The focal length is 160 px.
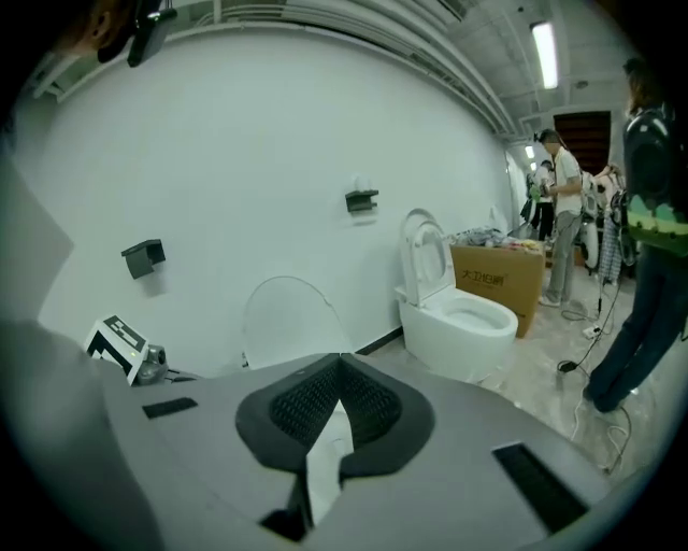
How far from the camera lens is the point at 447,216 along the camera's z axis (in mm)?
1269

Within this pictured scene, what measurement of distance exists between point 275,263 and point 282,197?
1.043 ft

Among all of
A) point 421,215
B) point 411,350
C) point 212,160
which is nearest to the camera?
point 212,160

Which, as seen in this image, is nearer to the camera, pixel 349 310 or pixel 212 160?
pixel 212 160

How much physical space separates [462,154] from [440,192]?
79.0cm

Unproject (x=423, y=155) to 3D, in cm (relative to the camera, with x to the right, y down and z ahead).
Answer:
(63.5, -93.2, 105.0)

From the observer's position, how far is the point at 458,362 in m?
0.665

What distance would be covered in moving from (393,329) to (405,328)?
0.198 meters

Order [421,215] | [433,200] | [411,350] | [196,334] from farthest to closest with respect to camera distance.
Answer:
1. [433,200]
2. [411,350]
3. [421,215]
4. [196,334]

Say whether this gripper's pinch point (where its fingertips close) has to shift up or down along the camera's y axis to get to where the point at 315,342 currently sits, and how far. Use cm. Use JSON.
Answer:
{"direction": "down", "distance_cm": 18.9}

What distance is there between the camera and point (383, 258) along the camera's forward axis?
1021 millimetres

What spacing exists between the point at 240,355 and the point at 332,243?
2.582 feet

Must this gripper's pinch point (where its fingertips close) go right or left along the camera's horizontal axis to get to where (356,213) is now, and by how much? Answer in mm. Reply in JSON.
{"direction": "right", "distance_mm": 83}

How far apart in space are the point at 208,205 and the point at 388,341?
4.569 feet

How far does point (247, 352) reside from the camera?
1.535 ft

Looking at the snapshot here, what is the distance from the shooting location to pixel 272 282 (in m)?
0.497

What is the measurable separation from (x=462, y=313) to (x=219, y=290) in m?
1.294

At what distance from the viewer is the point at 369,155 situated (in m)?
0.862

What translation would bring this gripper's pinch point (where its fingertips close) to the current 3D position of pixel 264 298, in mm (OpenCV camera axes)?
(-243, 30, 382)

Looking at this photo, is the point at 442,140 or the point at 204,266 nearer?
the point at 204,266

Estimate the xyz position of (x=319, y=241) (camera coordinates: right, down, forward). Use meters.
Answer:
(-0.121, -0.162, 0.829)

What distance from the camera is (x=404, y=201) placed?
1030mm

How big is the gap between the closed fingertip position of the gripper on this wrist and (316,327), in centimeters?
45.4

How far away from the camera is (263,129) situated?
59.9 centimetres

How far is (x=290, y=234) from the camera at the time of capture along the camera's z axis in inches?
29.91

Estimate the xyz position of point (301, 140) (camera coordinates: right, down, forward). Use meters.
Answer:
(-0.214, -0.684, 0.690)
